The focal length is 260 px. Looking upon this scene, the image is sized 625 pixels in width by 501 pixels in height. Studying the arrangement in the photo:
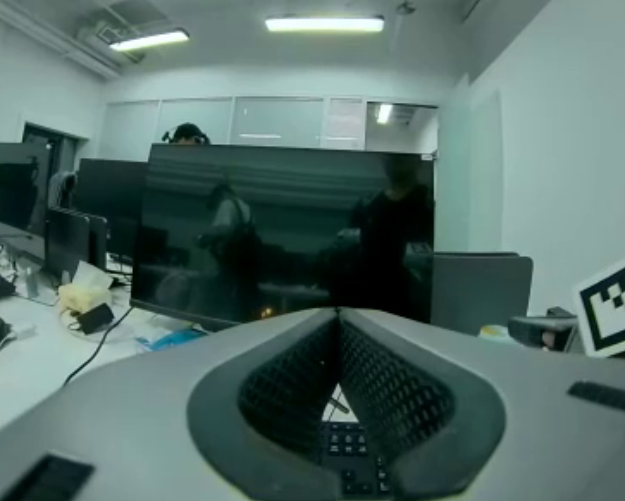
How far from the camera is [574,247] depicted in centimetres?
128.8

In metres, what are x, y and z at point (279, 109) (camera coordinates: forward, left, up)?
(3.292, 0.498, 1.959)

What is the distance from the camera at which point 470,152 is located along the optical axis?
2.535m

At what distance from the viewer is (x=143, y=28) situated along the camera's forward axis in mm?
3203

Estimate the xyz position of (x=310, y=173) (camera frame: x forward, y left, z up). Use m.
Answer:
(0.533, 0.005, 0.163)

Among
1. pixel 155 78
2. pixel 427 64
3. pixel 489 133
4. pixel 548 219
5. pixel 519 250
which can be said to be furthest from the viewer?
pixel 155 78

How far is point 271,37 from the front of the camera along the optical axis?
10.261ft

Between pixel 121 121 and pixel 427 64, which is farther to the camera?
pixel 121 121

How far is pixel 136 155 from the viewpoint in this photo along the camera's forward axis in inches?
153.57

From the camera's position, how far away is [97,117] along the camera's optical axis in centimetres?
402.0

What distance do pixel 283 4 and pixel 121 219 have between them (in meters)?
3.849

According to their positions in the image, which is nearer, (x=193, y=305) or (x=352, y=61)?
(x=193, y=305)

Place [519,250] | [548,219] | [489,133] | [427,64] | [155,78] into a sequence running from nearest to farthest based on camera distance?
1. [548,219]
2. [519,250]
3. [489,133]
4. [427,64]
5. [155,78]

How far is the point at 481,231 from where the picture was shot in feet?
8.290

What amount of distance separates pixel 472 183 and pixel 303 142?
222.9 cm

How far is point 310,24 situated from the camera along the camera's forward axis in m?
2.175

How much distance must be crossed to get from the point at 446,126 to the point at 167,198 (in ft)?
11.079

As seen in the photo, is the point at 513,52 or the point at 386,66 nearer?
the point at 513,52

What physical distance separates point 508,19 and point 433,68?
4.074 ft

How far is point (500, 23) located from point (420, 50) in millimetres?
1189

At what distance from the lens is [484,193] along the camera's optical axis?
2.426m

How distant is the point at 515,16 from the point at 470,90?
1074mm

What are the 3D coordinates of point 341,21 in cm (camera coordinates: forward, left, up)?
(206.9, -27.1, 241.0)
